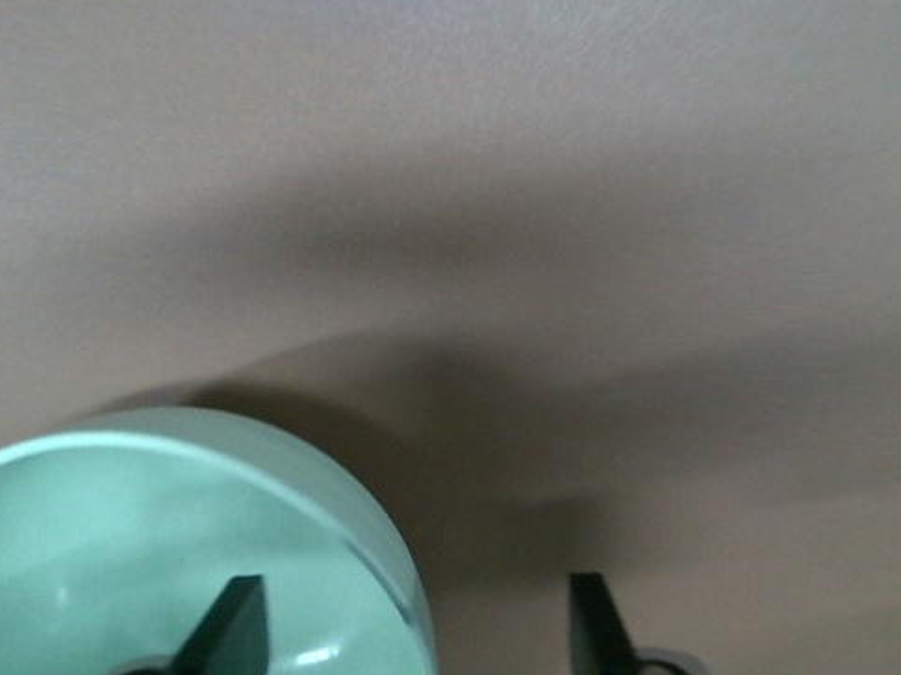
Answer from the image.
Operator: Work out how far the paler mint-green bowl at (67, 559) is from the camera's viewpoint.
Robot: about 208 mm
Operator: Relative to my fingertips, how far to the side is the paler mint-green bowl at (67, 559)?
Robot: left 106 mm
